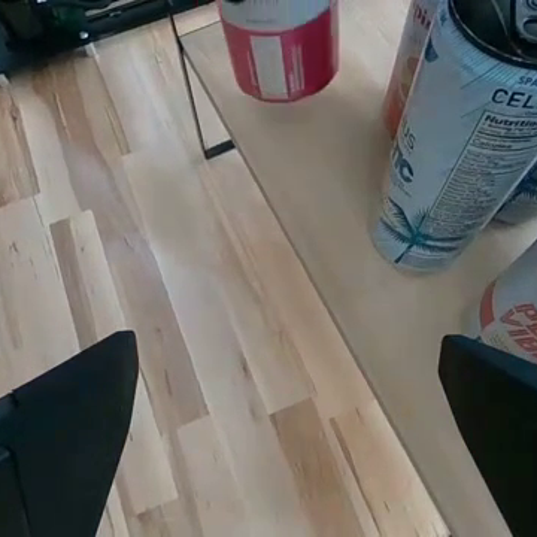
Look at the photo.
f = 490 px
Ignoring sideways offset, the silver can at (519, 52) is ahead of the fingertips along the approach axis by 6 cm.
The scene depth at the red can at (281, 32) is 25 cm.
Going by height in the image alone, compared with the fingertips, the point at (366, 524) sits lower.
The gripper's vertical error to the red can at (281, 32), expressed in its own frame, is 8 cm up.
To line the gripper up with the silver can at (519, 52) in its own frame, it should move 7 cm right and 7 cm up.
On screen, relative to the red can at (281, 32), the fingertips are lower.
